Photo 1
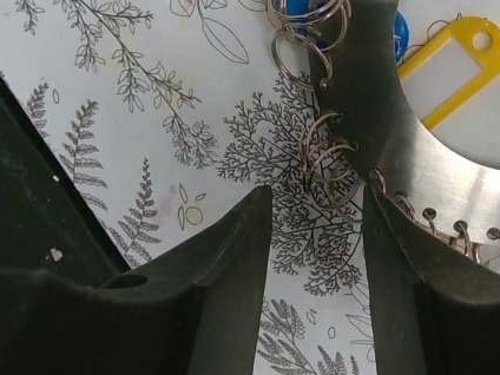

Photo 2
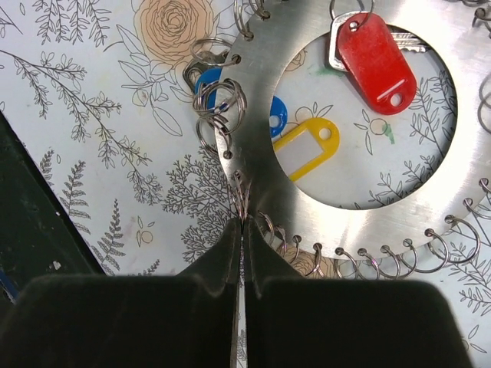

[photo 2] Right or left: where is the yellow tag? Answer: right
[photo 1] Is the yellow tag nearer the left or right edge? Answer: right
